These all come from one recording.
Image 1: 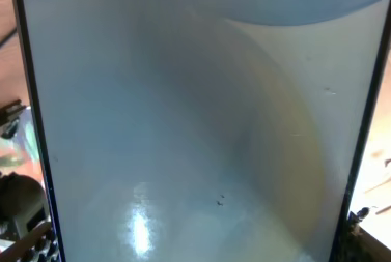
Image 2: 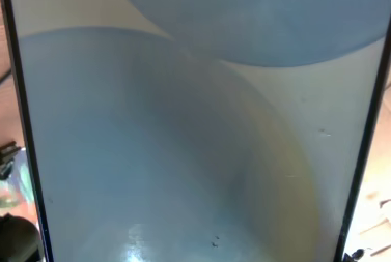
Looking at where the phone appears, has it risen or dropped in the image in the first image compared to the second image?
risen
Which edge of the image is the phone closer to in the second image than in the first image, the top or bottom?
bottom
